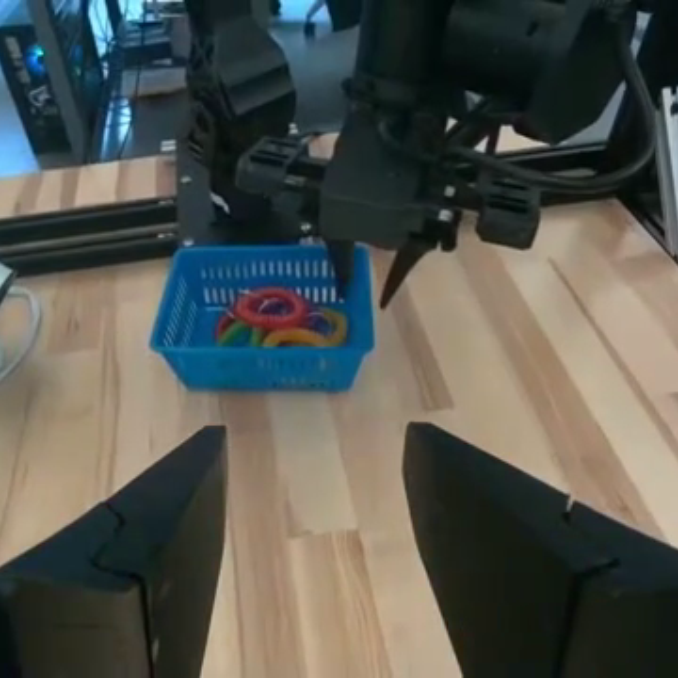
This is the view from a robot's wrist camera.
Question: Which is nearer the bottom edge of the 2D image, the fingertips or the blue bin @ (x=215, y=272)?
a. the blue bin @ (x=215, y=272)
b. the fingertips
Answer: b.

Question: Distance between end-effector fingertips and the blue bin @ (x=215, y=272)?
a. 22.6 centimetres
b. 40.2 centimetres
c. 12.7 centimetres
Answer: b.

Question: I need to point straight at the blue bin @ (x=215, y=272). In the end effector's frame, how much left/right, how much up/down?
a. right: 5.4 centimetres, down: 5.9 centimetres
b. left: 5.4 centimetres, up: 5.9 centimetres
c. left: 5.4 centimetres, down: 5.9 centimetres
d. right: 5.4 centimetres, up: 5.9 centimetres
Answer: c.

